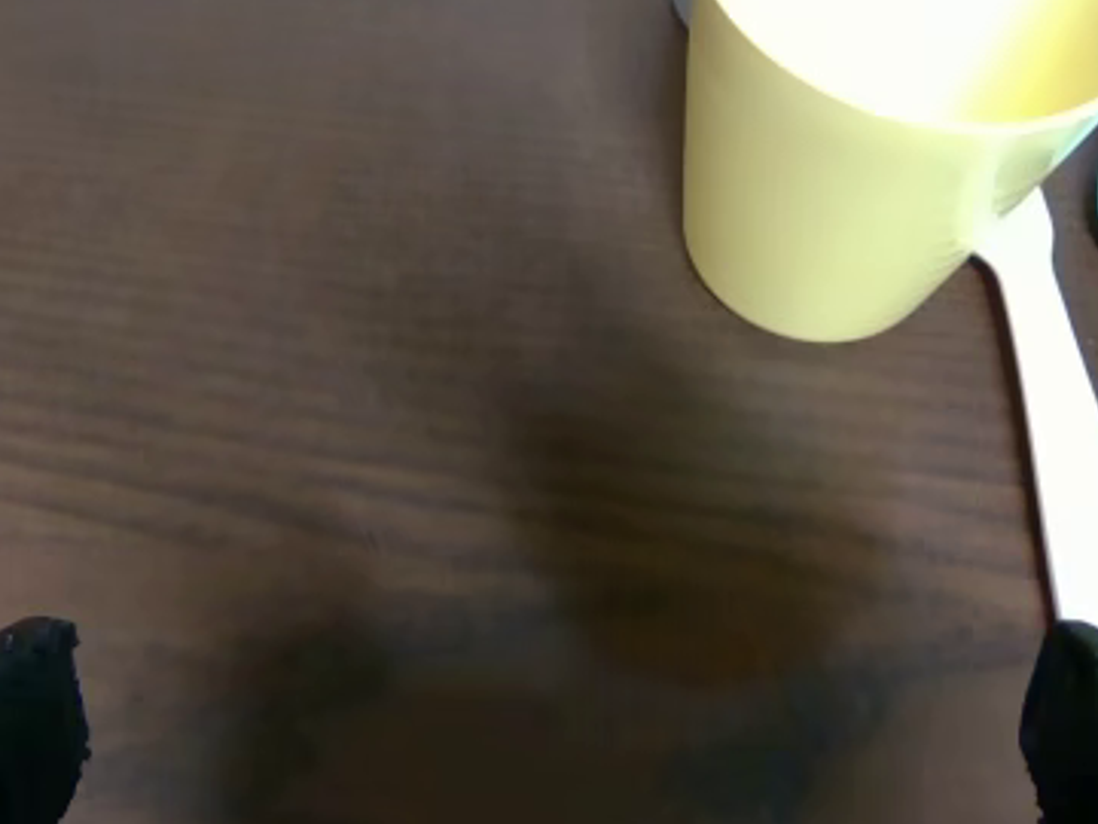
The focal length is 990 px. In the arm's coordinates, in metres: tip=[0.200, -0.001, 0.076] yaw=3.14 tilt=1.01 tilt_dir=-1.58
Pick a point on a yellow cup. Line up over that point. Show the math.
Yellow cup: pixel (922, 19)
Spot straight below the gripper: (520, 791)
Gap right in the picture ~ 0.080 m
Gap up in the picture ~ 0.140 m
Picture right, in the arm's axes = (cos(yaw), sin(yaw)) = (cos(3.14), sin(3.14)) = (-1.000, 0.002)
Picture up, in the arm's axes = (-sin(yaw), cos(yaw)) = (-0.002, -1.000)
Move = gap right * picture right + gap up * picture up = 0.080 * (-1.000, 0.002) + 0.140 * (-0.002, -1.000) = (-0.080, -0.140) m
Target = tip + move = (0.200, -0.001) + (-0.080, -0.140) = (0.120, -0.141) m
Length of the move = sqrt((-0.080)**2 + (-0.140)**2) = 0.161 m
Lined up to begin with (within 0.02 m)? 0.161 >= 0.02, so no
